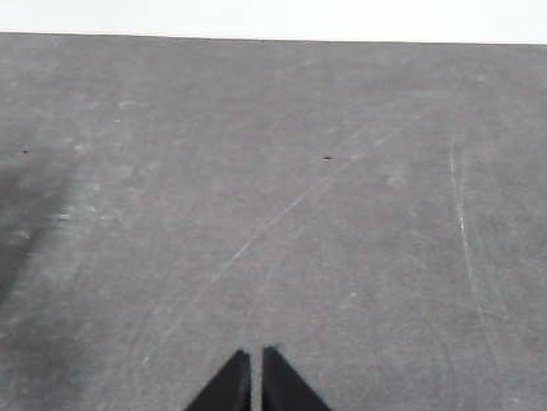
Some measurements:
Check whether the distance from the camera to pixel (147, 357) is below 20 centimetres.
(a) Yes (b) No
b
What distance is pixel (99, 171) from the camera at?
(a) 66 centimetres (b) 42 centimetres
b
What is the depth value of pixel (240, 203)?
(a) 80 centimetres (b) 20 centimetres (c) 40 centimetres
c
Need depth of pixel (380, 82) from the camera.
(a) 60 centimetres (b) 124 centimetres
a
